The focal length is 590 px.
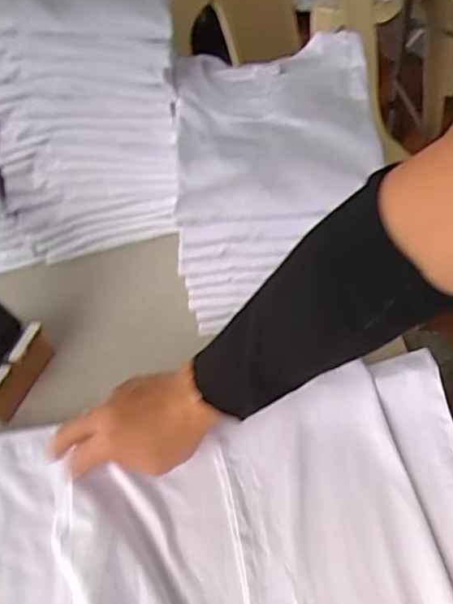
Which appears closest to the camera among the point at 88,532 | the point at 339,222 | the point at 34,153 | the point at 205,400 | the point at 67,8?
the point at 339,222

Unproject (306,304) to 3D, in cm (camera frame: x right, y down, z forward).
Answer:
(5.3, 0.2, 39.1)

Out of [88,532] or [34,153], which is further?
[34,153]

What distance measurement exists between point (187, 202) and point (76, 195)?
22.6 centimetres

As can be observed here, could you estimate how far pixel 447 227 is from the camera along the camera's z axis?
0.291m

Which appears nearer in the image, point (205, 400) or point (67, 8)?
point (205, 400)

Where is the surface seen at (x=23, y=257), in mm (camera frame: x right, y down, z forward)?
(-254, -54, 771)

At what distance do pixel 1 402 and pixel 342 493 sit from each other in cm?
36.0

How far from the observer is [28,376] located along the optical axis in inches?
25.18

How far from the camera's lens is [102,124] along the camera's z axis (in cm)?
65.9

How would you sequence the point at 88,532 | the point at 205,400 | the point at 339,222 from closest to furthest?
1. the point at 339,222
2. the point at 205,400
3. the point at 88,532

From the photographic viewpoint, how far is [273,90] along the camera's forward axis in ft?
2.037

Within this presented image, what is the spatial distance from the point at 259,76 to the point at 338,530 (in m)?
0.464

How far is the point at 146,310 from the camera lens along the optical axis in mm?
712

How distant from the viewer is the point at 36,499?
1.852ft

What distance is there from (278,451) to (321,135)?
300 mm

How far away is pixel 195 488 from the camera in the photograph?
1.783 ft

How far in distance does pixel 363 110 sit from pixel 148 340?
0.342m

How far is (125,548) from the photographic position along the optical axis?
50.0cm

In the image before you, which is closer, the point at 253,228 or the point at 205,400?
the point at 205,400

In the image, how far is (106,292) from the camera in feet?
2.398

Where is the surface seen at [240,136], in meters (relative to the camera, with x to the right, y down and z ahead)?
(0.015, -0.158, 0.593)

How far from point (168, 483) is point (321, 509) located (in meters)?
0.145
